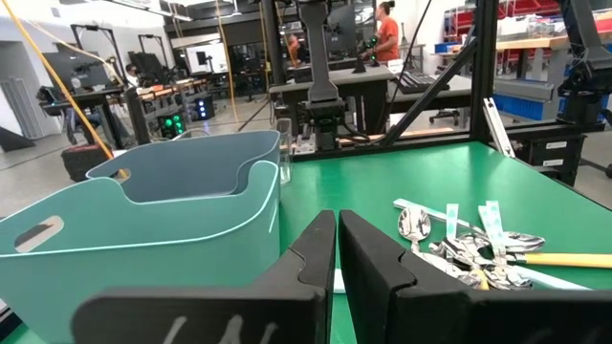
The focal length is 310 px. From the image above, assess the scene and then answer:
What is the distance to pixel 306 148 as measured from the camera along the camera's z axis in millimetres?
782

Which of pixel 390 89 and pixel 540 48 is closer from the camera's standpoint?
pixel 390 89

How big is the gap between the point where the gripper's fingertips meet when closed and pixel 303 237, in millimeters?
29

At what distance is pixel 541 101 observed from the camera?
2240mm

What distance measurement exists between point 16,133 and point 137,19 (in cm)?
242.6

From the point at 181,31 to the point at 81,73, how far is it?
1.75 m

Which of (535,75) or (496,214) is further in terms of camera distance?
(535,75)

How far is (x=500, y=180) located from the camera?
1.672 ft

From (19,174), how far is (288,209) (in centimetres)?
477.3

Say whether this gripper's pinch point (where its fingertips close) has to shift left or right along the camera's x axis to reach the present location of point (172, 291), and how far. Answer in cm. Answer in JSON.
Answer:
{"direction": "left", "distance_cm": 2.6}

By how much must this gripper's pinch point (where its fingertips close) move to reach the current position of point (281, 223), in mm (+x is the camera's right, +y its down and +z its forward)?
(-51, 54, 359)

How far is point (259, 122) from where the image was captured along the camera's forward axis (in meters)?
3.95

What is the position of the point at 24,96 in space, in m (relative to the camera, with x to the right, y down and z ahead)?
(-4.199, -1.165, 4.526)

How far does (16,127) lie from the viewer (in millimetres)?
4492

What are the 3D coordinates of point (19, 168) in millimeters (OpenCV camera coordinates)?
(-3755, -81, 3979)

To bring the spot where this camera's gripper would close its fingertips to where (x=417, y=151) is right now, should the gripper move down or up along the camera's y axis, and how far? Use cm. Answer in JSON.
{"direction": "up", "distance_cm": 7.3}

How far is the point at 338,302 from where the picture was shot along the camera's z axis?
0.30 meters

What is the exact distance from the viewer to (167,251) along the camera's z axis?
229 millimetres

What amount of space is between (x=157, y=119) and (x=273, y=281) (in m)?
4.45

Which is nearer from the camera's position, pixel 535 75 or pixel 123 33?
pixel 535 75

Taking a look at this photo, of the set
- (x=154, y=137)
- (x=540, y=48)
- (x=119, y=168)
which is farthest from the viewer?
(x=154, y=137)

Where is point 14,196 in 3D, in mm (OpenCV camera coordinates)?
(-2920, 214, 3045)

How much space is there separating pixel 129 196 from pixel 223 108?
184.97 inches

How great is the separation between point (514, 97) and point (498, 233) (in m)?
2.69

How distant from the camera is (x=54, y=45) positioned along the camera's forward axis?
3.89 metres

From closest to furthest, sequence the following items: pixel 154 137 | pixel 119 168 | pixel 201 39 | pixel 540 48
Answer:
pixel 119 168, pixel 540 48, pixel 154 137, pixel 201 39

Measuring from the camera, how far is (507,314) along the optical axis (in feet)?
0.11
